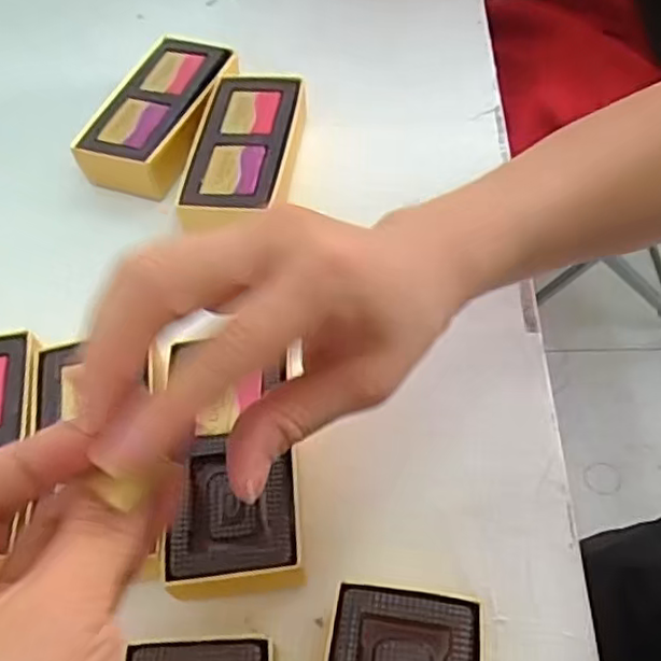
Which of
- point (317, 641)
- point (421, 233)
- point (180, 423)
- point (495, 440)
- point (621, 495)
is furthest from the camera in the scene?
point (621, 495)

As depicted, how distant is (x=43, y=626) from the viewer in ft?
0.522

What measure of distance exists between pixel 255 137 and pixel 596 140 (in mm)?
191

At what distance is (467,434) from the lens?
1.072 ft

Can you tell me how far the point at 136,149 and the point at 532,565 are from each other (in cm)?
31.4

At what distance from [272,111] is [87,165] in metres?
0.118

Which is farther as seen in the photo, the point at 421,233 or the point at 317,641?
the point at 317,641

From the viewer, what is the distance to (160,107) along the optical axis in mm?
427

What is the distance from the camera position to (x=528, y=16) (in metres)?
0.735

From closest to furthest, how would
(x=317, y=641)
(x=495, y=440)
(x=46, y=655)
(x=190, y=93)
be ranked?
1. (x=46, y=655)
2. (x=317, y=641)
3. (x=495, y=440)
4. (x=190, y=93)

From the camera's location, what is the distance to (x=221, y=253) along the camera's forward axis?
0.655 ft

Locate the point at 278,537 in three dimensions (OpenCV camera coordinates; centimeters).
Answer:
(-2.1, 8.3, 27.5)

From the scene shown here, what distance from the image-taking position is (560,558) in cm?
29.3

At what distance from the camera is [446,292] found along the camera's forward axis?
247mm

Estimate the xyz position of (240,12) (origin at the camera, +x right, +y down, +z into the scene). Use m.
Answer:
(-0.070, -0.248, 0.531)

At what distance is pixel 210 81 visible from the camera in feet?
1.438

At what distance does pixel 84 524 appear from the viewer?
0.187 m

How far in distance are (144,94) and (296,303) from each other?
0.303 metres

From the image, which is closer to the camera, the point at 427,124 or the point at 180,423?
the point at 180,423

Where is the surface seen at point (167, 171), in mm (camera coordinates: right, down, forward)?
(-98, -95, 407)

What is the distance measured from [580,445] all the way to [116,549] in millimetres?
1002

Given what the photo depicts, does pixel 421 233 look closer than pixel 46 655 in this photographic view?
No

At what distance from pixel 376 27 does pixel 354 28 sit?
0.053ft
